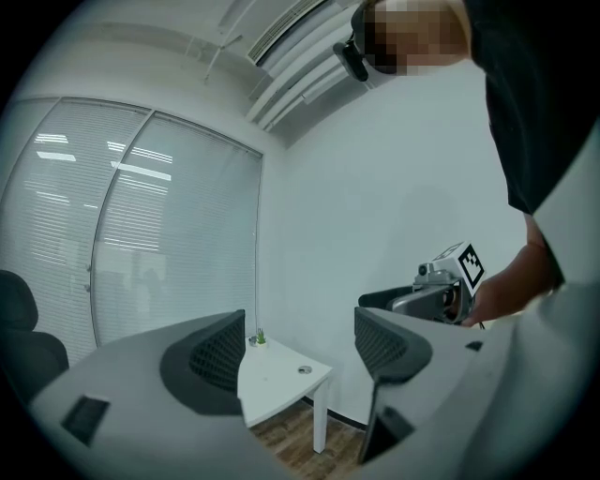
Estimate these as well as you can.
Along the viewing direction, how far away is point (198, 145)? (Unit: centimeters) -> 83.8 cm
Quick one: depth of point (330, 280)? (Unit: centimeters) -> 91.7 cm
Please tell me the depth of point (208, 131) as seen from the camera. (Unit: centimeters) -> 88.7 cm
